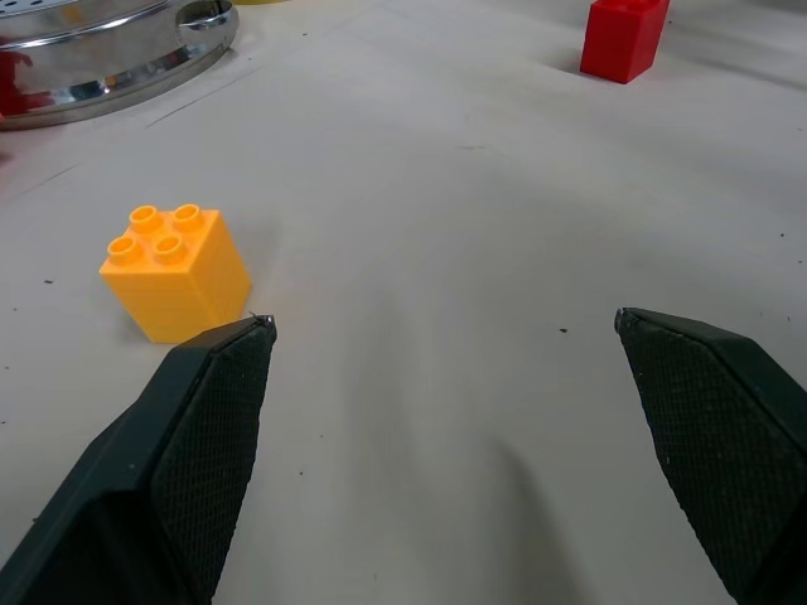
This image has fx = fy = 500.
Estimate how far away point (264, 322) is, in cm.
10.1
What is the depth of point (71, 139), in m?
0.30
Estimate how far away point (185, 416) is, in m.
0.06
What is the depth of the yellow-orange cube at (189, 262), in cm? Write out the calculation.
Physical span ≈ 4.1 cm
Opposite edges: (117, 296), (233, 242)
Span in pixels = √((233 - 117)² + (296 - 242)²) = 128 px
Distance = focal length × physical span / span in pixels = 500 × 4.1 / 128 = 16.0 cm
